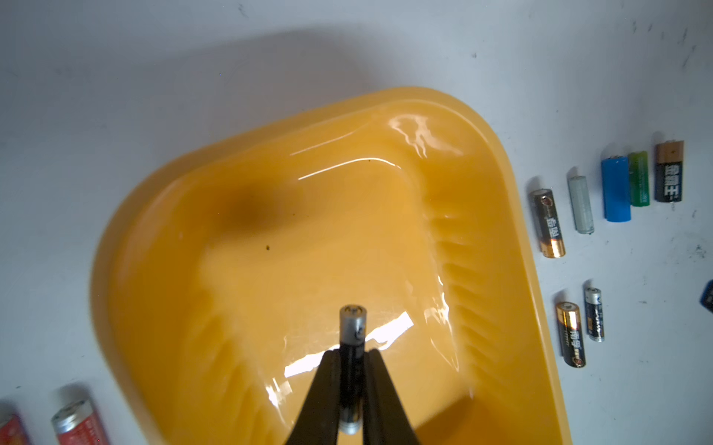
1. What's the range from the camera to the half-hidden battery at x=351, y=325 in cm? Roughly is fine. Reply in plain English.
Approximately 9 cm.
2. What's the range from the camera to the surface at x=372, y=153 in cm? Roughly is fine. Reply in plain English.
Approximately 16 cm.
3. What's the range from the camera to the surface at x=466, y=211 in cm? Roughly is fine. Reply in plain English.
Approximately 14 cm.
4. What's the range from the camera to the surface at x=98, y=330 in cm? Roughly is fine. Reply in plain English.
Approximately 8 cm.
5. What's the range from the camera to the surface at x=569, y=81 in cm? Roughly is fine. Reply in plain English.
Approximately 19 cm.
